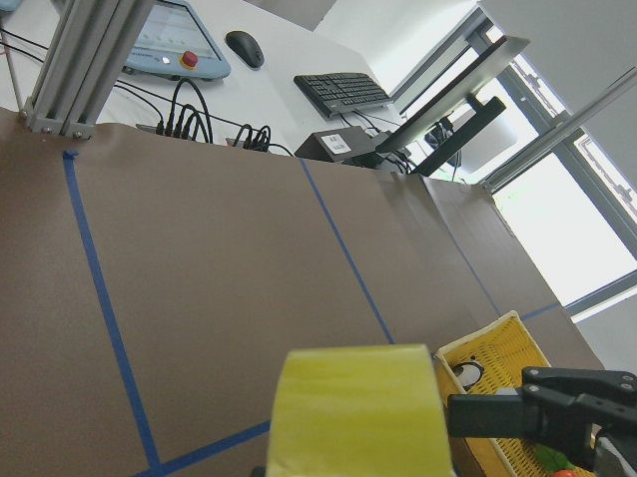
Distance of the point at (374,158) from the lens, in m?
About 1.15 m from the camera.

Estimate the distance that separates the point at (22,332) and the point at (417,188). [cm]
Looks like 87 cm.

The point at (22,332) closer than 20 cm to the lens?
No.

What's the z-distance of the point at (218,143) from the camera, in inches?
It's roughly 34 in from the lens.

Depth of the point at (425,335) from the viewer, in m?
Close to 0.76 m.

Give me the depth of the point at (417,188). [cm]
Maybe 108 cm.

